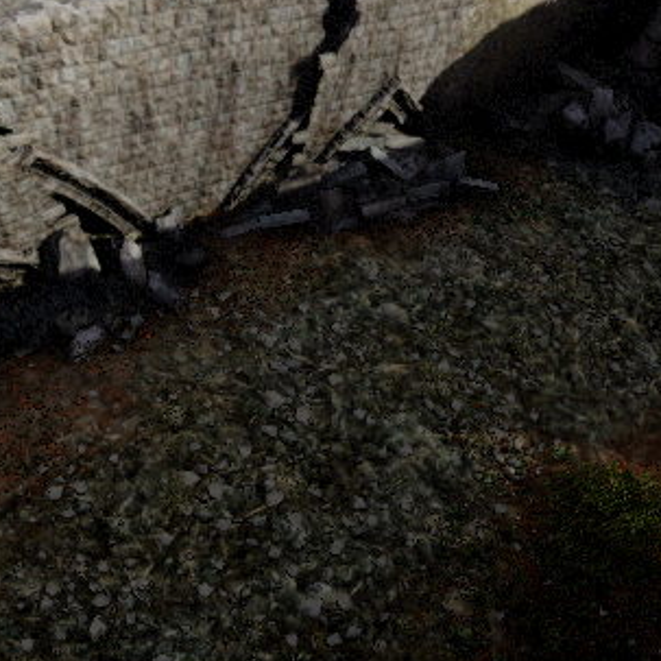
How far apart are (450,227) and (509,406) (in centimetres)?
301

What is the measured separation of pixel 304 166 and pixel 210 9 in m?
2.62

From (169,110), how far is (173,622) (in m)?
5.62

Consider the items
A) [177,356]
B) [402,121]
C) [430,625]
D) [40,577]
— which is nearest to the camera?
[40,577]

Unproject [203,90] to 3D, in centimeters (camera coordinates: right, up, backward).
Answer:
(-146, 266, -848)

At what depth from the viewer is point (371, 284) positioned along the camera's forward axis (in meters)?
9.41

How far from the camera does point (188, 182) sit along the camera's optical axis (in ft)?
30.1

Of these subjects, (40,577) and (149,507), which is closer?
(40,577)

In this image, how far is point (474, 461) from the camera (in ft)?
26.2

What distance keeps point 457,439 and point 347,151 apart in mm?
4437

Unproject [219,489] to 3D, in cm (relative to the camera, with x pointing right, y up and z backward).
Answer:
(-117, -170, -710)

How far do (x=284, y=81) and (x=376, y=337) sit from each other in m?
3.33

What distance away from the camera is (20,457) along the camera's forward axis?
701 centimetres

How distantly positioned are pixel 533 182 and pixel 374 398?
5.09 m

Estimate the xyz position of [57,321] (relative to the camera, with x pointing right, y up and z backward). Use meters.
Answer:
(-3.19, 0.06, -8.15)

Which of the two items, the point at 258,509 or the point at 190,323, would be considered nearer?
the point at 258,509

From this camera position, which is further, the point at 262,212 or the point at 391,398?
the point at 262,212

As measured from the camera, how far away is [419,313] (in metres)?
9.25

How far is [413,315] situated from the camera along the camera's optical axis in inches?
362

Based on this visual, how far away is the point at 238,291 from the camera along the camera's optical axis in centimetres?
890

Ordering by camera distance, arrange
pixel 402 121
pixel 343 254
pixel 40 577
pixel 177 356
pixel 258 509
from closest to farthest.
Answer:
pixel 40 577, pixel 258 509, pixel 177 356, pixel 343 254, pixel 402 121

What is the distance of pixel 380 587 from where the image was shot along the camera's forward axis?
22.2 ft

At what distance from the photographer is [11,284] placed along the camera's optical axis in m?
8.35
